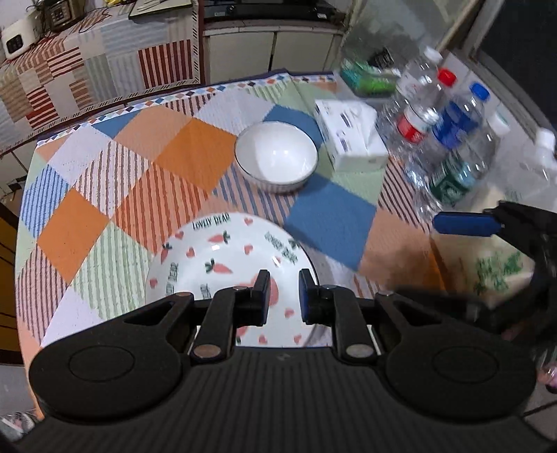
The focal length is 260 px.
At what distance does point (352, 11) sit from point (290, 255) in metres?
1.162

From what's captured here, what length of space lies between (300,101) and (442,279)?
0.436 meters

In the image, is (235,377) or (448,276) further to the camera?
(448,276)

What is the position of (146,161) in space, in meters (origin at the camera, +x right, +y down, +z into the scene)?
(-0.234, -0.092, 0.399)

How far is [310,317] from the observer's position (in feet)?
0.338

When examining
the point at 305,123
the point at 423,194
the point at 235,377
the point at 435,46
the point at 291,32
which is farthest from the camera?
the point at 291,32

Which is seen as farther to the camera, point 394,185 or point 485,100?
point 394,185

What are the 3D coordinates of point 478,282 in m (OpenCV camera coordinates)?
(0.270, 0.093, 0.271)

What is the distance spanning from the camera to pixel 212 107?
476 millimetres

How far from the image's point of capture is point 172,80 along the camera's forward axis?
43.41 inches

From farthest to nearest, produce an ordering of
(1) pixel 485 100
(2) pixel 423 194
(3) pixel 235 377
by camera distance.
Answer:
(2) pixel 423 194 → (1) pixel 485 100 → (3) pixel 235 377

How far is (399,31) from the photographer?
27.85 inches

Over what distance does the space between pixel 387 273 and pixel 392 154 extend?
24.1 centimetres

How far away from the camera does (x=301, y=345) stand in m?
0.258

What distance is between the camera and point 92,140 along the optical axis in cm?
40.6

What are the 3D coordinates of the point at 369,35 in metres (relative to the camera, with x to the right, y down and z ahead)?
(0.367, -0.754, 0.853)

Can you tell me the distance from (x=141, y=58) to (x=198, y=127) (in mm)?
880

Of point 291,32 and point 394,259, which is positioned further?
point 291,32

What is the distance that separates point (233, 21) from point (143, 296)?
1.247m

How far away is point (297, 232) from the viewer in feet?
1.235

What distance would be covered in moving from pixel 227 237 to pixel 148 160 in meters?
0.214

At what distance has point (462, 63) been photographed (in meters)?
0.610

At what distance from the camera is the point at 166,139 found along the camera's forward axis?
425 millimetres
